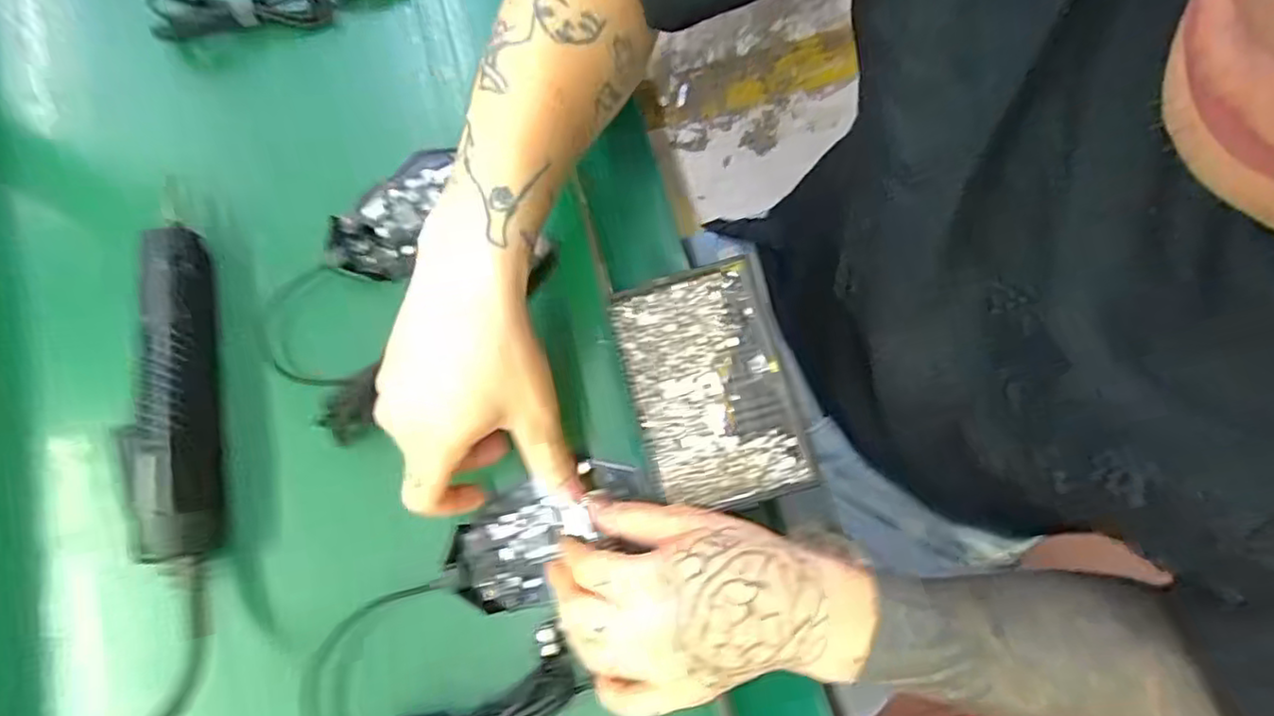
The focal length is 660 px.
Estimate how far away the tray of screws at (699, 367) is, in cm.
38.1
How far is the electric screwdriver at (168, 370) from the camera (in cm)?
39.1
